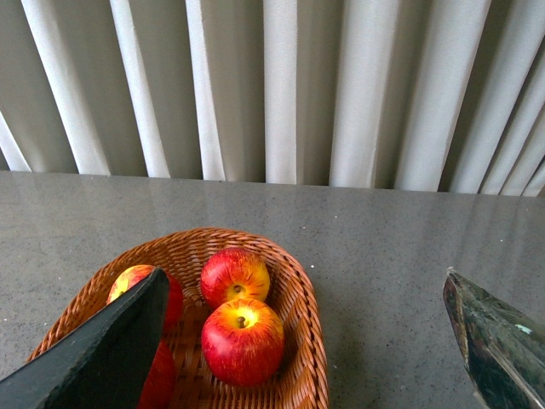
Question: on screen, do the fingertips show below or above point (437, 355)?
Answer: In the image, the fingertips are above point (437, 355).

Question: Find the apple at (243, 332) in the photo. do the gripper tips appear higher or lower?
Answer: In the photo, the gripper tips appear higher than the apple at (243, 332).

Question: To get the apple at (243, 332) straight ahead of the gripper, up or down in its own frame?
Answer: Move the gripper down.

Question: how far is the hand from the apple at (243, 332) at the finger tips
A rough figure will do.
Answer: 0.19 m from the fingertips.

